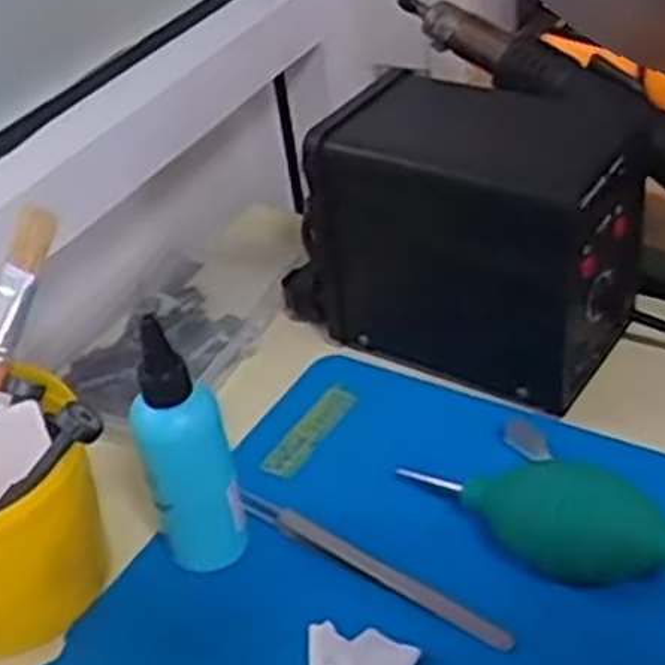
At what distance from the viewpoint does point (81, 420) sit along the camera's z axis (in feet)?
1.431

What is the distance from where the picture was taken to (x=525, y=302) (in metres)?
0.535

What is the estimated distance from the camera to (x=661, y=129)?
0.553m

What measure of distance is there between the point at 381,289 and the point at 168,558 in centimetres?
18.6

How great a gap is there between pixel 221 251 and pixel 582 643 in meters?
0.368

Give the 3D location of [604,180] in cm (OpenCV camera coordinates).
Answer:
(13.1, -7.3, 50.9)

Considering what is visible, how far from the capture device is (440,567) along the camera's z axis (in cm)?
48.6

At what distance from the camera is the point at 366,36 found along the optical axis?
0.790m

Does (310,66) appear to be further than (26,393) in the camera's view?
Yes

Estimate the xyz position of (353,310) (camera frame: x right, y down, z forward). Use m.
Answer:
(0.012, -0.013, 0.604)

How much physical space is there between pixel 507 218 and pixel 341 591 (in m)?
0.191

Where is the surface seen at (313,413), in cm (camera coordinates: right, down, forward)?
(-1.1, 4.4, 58.0)

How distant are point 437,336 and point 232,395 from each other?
14.3cm

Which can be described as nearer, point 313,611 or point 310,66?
point 313,611

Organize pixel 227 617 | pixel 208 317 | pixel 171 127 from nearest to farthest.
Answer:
pixel 227 617 < pixel 208 317 < pixel 171 127

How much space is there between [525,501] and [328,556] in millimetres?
96

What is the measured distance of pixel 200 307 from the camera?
2.188ft

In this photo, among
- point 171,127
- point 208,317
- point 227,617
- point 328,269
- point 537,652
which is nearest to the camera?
point 537,652

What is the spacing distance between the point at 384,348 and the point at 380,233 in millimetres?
79

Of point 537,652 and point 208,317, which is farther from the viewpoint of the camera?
point 208,317

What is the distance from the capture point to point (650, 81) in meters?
0.715

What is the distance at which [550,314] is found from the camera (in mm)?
534

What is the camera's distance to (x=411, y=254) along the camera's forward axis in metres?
0.557
